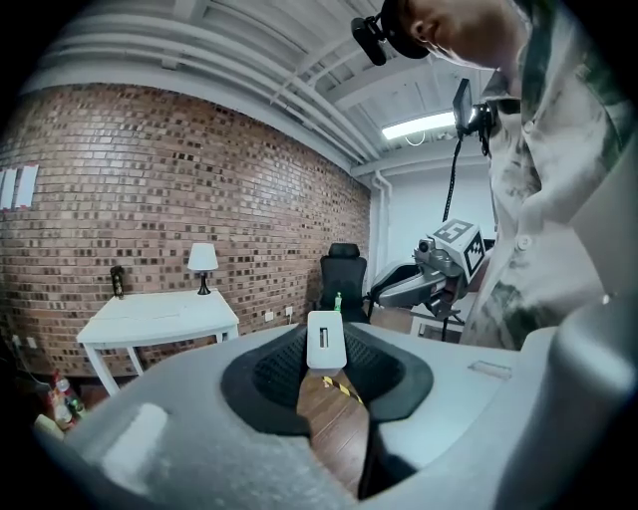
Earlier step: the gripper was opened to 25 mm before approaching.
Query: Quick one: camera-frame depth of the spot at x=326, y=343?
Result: 0.3 feet
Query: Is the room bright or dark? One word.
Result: Bright
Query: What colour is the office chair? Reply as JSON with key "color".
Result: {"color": "black"}
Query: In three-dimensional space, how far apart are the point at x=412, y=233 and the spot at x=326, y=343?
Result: 9.0 feet
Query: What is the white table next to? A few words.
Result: The brick wall
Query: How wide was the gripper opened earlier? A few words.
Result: 25 mm
